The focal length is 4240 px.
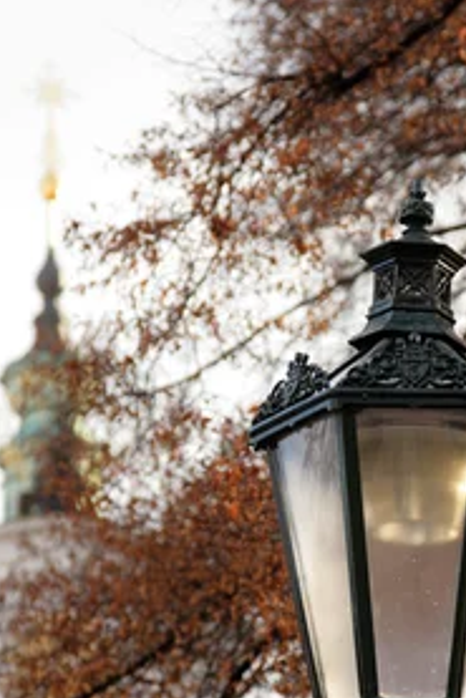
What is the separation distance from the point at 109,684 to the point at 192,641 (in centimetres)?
100

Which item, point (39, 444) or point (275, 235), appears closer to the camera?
point (275, 235)

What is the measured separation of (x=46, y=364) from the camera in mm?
24041

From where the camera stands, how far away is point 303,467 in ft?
26.2

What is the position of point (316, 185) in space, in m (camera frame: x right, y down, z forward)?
(0.40, -0.79, 20.35)

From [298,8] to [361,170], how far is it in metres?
2.83

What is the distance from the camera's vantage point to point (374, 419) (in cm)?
775

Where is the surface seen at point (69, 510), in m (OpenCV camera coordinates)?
(-1.06, 1.05, 27.52)

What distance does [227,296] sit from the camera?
20.8 metres

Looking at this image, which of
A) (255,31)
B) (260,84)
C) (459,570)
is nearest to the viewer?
(459,570)

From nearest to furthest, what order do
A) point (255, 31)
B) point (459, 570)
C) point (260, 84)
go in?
point (459, 570) < point (260, 84) < point (255, 31)

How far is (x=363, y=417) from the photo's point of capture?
25.4ft

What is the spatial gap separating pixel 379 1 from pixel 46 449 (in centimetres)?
738

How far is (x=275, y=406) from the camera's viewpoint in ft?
26.5

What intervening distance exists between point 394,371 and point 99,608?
17313mm

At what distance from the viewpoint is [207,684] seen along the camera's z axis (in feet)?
73.2

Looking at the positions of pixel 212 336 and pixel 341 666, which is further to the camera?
pixel 212 336

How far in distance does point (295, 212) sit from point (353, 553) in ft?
41.5

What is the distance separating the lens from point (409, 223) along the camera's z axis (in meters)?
8.77

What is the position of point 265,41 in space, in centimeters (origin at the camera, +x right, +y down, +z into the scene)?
(18, -173, 2388)

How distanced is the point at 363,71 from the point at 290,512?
11.7 meters

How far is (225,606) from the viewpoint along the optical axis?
21.5m

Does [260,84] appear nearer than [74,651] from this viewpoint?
Yes
